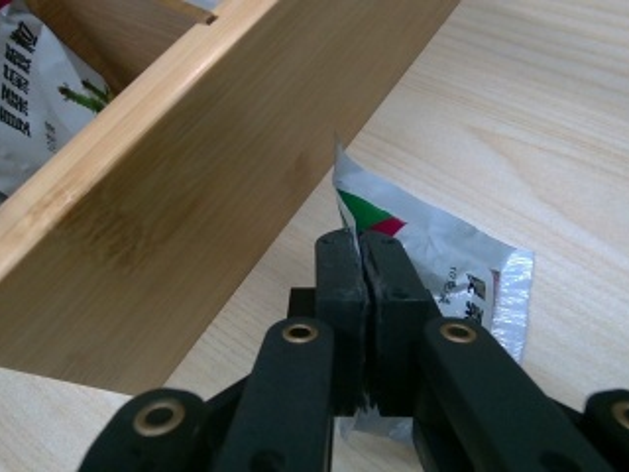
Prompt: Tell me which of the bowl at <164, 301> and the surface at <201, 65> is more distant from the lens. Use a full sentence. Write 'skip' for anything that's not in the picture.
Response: skip

Prompt: How far back from the lens is the surface at <574, 140>? Use a full sentence.
Response: In camera coordinates, the surface at <574, 140> has a depth of 6.1 inches.

Prompt: If you stretched a string from the silver sachet at <453, 266> straight to the surface at <87, 50>, how long would it be? Use a full sentence. Write 'skip' for anything that's not in the picture.
Response: The vector from the silver sachet at <453, 266> to the surface at <87, 50> has a length of 5.4 inches.

